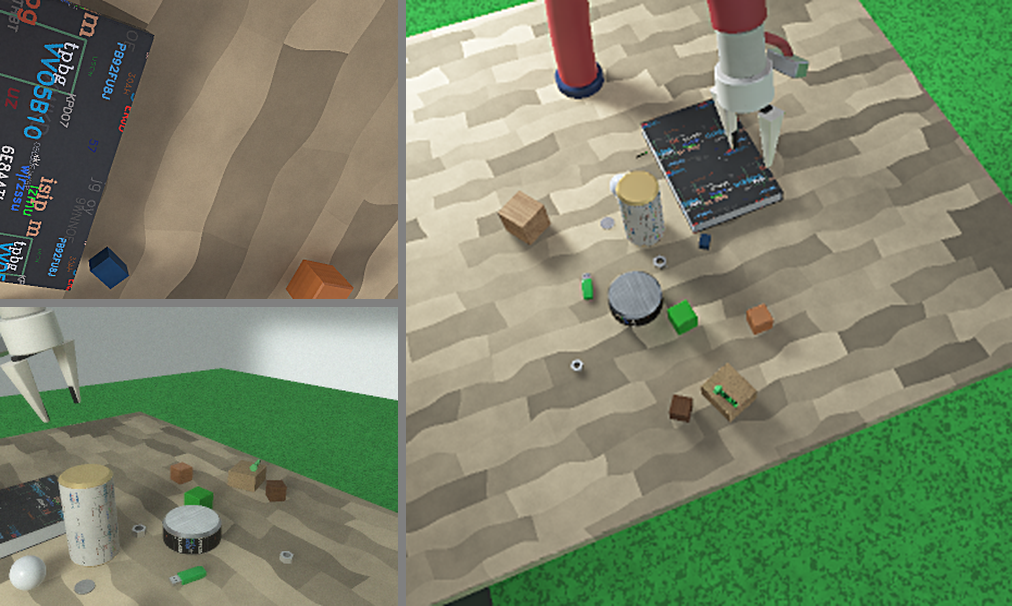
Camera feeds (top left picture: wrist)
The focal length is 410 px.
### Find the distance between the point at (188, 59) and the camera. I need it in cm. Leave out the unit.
24.6

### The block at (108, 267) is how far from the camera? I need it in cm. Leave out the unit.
26.8

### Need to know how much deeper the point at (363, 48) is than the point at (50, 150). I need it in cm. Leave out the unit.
6.5

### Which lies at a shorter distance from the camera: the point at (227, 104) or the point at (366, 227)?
point at (227, 104)

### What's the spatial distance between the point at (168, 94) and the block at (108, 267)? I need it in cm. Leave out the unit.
12.2

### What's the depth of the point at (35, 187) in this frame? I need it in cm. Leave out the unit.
22.0

